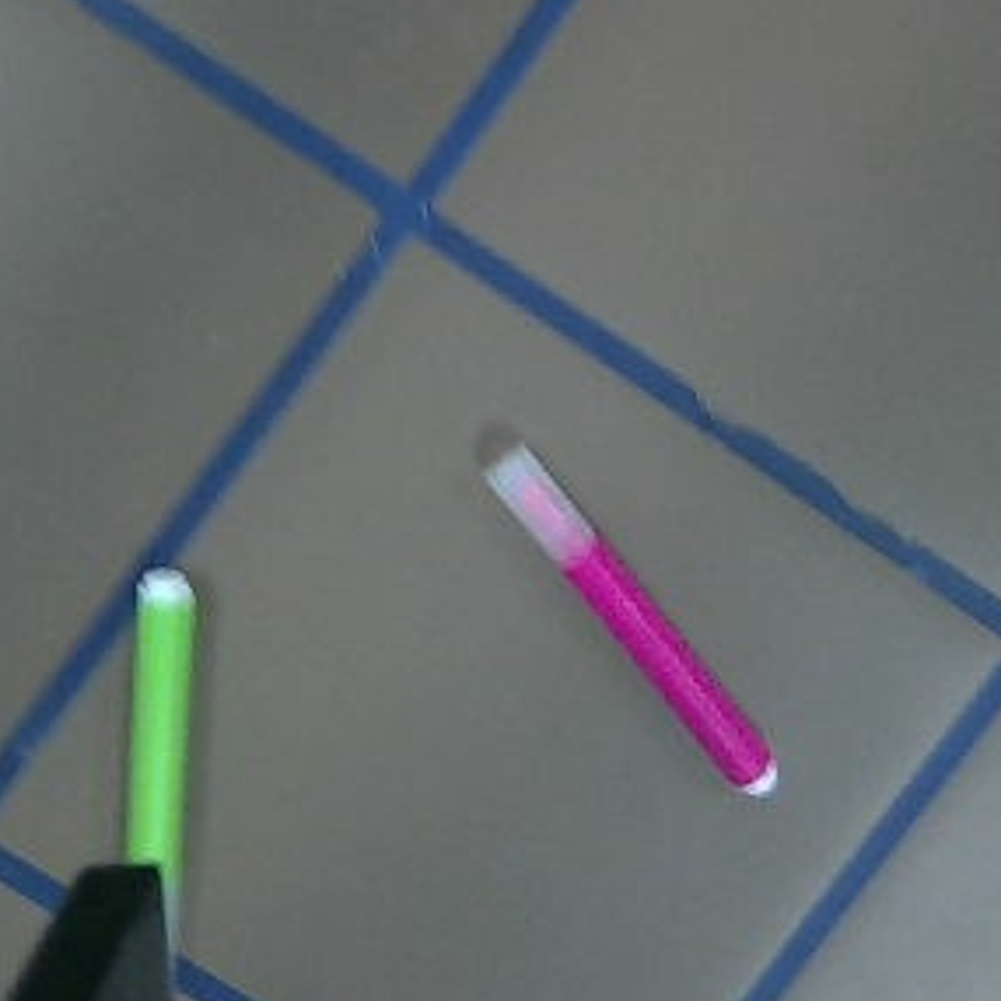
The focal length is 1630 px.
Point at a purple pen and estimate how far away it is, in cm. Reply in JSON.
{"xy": [519, 481], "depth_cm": 48.5}
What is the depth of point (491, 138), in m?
0.480
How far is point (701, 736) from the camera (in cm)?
50.1
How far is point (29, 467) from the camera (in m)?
0.487
